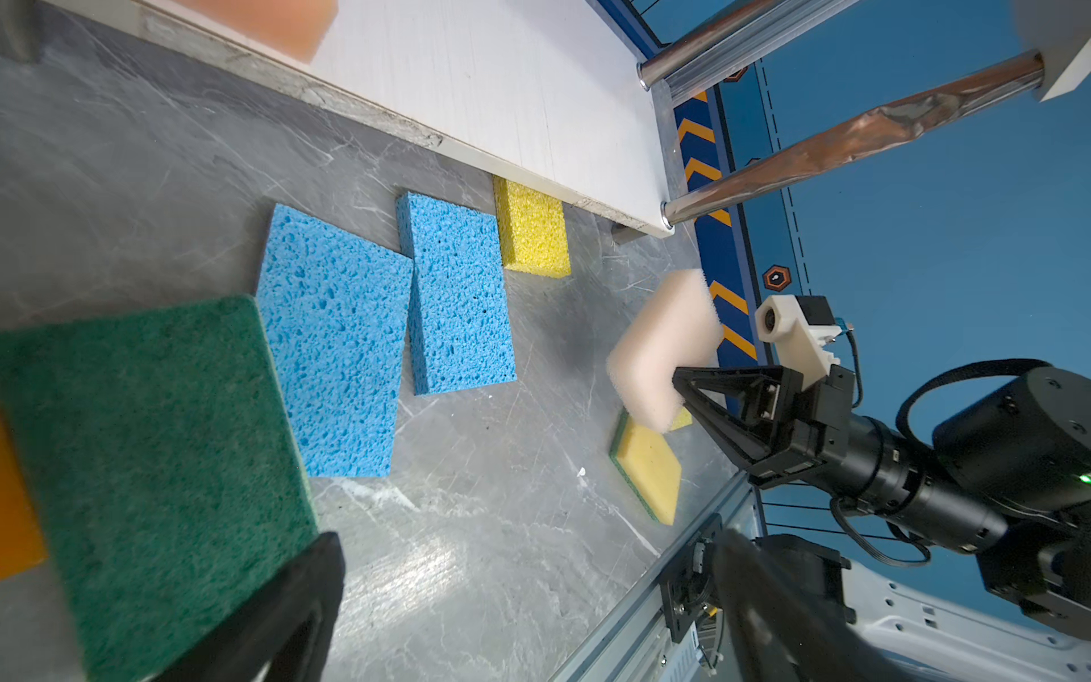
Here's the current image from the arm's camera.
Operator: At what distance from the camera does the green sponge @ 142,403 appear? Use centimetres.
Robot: 13.4
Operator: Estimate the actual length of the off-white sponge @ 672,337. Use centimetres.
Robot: 11.7
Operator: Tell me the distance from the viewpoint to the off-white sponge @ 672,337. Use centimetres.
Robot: 28.4
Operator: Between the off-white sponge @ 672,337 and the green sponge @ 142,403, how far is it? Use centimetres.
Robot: 28.5
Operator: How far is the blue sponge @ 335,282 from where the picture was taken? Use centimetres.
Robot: 20.1
